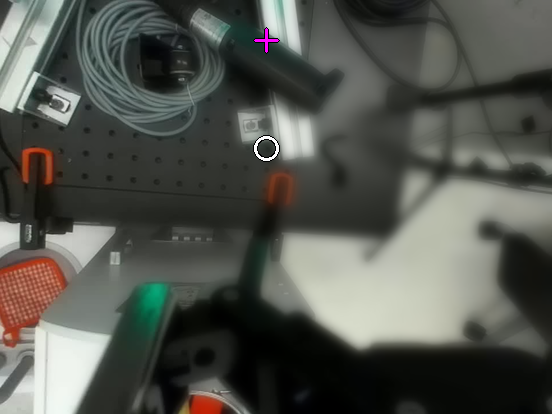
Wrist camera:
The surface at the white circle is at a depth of 51 cm.
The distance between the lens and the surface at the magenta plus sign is 42 cm.
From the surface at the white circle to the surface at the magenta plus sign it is 13 cm.
